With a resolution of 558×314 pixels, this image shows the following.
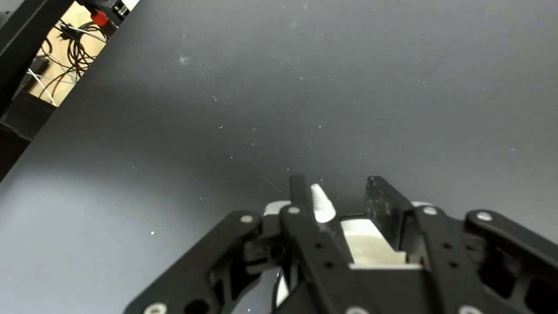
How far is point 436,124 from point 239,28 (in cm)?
23.0

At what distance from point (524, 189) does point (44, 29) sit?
524 millimetres

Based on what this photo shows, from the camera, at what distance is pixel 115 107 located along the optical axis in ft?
1.18

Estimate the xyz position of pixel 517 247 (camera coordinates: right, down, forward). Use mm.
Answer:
(76, 28, 103)

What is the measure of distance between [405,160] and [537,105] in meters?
0.11

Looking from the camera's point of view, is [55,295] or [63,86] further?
[63,86]

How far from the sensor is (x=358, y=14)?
32.6 cm

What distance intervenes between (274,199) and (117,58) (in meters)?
0.27

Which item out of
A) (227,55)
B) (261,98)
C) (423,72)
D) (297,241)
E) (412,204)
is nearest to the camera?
(297,241)

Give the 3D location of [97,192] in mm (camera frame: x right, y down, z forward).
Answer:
(-186, 35, 324)

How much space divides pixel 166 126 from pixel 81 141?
10.4 cm

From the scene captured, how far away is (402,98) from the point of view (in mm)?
283

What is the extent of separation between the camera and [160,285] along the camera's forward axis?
86 millimetres

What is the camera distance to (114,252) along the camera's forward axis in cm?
29.7

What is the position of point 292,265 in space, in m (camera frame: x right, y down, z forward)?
(0.004, 0.035, 0.105)

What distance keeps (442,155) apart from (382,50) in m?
0.12

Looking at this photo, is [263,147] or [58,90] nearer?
[263,147]

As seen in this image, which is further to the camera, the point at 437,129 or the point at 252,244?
the point at 437,129

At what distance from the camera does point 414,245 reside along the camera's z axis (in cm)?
10.8

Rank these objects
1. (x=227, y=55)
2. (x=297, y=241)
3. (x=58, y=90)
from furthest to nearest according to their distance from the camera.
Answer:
(x=58, y=90), (x=227, y=55), (x=297, y=241)

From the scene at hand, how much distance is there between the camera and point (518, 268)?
10.2cm

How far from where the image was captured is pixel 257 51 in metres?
0.34

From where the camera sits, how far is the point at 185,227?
0.29m
